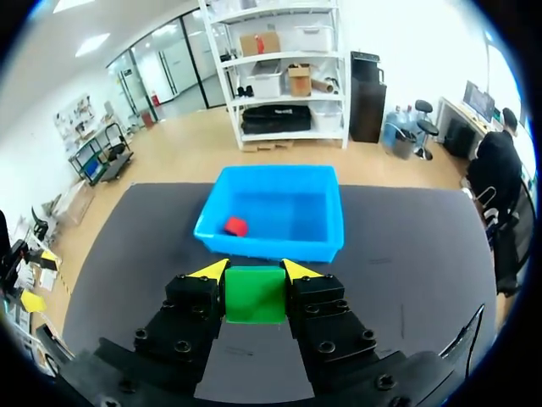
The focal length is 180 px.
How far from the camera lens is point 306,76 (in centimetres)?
117.6

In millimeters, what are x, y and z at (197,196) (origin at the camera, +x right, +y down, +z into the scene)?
(-165, -4, 445)

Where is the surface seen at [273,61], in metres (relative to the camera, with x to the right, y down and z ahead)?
(0.115, -1.260, 1.307)

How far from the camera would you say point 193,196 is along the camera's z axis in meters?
0.448

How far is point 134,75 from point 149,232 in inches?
177.17

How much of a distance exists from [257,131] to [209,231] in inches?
64.63

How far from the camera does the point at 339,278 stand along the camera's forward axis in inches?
9.77

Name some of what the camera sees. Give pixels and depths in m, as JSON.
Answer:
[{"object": "blue box", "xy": [268, 248], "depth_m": 0.255}, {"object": "green cube", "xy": [254, 295], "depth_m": 0.087}, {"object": "red cube", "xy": [236, 225], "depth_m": 0.317}]

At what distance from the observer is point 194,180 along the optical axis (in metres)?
1.702

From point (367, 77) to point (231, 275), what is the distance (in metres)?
1.988

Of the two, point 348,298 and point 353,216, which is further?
point 353,216

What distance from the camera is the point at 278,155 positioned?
1.730 meters

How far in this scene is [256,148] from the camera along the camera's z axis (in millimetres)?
1840

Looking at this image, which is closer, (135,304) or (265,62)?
(135,304)

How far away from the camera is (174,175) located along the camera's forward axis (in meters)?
1.820

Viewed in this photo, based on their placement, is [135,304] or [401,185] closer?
[135,304]

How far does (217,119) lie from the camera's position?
2677 millimetres

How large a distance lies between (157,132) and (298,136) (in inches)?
111.55
